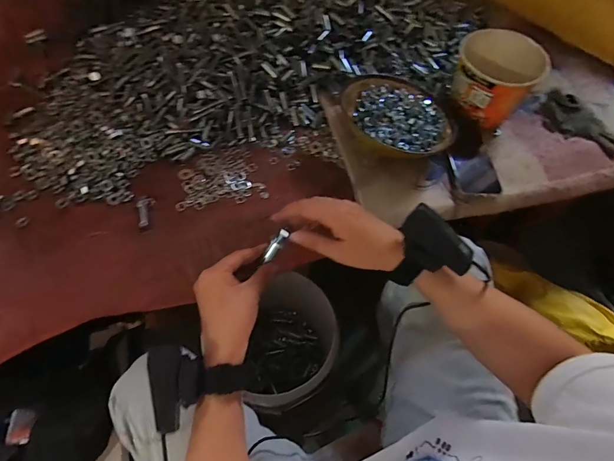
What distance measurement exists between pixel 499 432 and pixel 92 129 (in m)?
0.642

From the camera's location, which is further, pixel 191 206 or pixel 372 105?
pixel 372 105

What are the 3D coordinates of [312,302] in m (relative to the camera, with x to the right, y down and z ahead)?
(0.012, 0.147, 0.748)

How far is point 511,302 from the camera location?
13.68 inches

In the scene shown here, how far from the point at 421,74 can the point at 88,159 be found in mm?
610

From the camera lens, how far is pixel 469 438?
342 mm

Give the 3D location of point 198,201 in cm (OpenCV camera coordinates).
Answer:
(-16.2, -4.3, 54.4)

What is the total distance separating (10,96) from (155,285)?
437 mm

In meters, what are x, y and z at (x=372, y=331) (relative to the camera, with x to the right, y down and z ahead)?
(0.157, 0.244, 0.879)

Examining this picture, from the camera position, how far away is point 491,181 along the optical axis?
0.595 meters

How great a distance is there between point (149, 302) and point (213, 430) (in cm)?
25.7

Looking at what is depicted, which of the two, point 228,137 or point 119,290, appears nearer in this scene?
point 119,290

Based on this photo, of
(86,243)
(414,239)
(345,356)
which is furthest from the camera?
(345,356)

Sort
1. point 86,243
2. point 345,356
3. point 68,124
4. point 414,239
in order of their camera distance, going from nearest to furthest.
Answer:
point 414,239 < point 86,243 < point 68,124 < point 345,356

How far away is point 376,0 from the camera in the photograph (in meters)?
0.751

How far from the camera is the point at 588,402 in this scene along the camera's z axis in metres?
0.275

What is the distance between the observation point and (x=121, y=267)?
0.506 metres

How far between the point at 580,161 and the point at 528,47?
22.6 centimetres

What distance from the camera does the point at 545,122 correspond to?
2.245ft

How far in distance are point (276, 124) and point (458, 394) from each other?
500 millimetres

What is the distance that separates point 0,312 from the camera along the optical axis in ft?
1.545

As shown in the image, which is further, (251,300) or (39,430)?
(39,430)

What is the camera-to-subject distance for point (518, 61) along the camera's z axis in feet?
2.046
